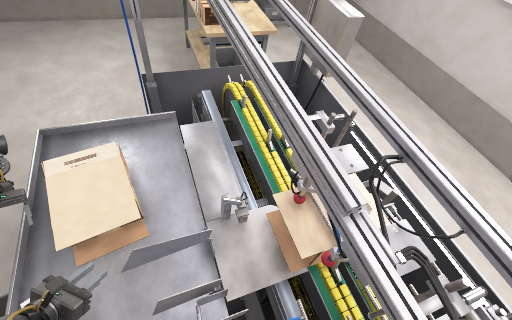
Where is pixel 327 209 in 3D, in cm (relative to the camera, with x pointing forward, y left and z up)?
(57.0, -15.6, -10.8)

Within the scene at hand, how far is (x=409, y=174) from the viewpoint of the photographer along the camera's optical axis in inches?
105.31

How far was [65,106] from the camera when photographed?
2.652 m

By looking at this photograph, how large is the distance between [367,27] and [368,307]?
172.77 inches

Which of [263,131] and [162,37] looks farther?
[162,37]

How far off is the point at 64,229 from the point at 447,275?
5.305 feet

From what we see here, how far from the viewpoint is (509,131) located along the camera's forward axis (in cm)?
273.1

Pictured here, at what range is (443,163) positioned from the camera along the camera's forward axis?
2841 mm

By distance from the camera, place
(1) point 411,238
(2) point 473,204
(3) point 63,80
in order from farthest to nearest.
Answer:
(3) point 63,80 > (1) point 411,238 > (2) point 473,204

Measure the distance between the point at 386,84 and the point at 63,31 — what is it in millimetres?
4489

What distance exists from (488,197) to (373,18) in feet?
9.776

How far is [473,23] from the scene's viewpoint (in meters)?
2.849

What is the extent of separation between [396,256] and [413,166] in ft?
0.750

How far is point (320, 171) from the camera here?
569 mm

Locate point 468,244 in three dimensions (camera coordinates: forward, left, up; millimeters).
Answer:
(2251, -1836, -730)

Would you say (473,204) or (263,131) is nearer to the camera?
(473,204)

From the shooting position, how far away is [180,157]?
1299mm

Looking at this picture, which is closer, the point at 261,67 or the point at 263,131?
the point at 261,67

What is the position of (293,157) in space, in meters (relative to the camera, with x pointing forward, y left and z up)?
(0.676, -0.097, 0.006)

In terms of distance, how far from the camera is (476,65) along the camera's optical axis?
290.0cm

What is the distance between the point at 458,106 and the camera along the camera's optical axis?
123.85 inches

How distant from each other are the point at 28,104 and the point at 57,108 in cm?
28.1

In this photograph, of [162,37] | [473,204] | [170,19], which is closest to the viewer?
[473,204]
